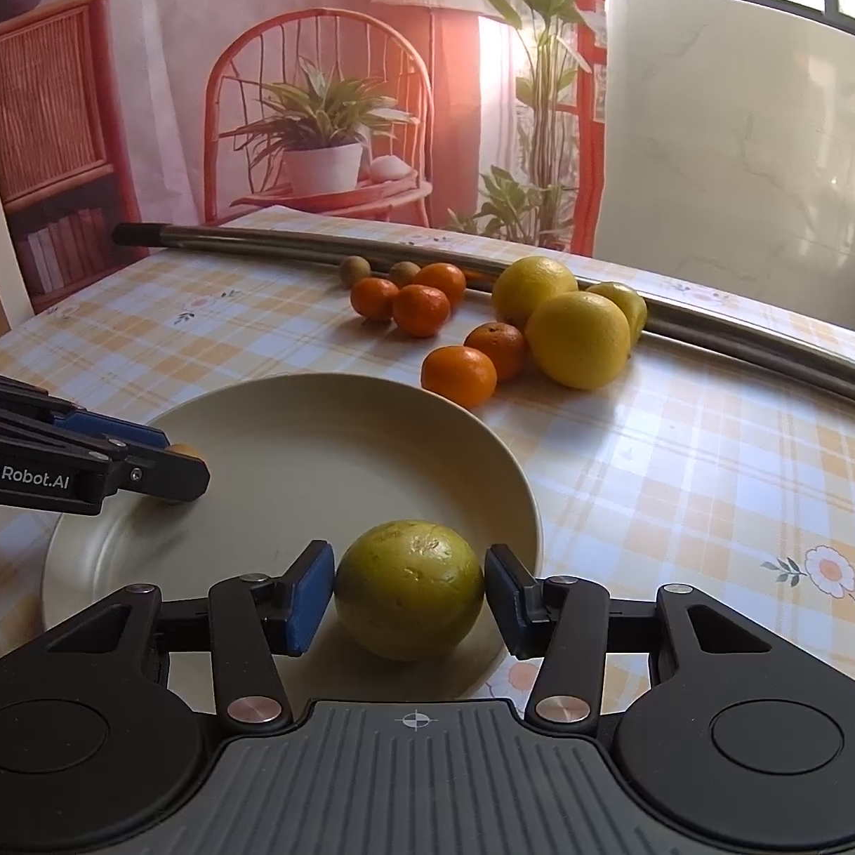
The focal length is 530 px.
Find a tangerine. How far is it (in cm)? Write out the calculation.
Position in the image: (455, 371)
Opposite edges: (426, 357), (495, 390)
Size in the image = √((495 - 426)² + (390 - 357)²) = 76 px
True size ≈ 4.0 cm
Distance from the camera = focal length · true size / size in the image = 530 · 4.0 / 76 = 27.9 cm
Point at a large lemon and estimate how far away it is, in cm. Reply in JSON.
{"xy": [575, 333], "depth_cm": 27.2}
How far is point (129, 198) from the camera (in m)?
0.65
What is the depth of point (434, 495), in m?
0.23
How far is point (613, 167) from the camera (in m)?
1.17
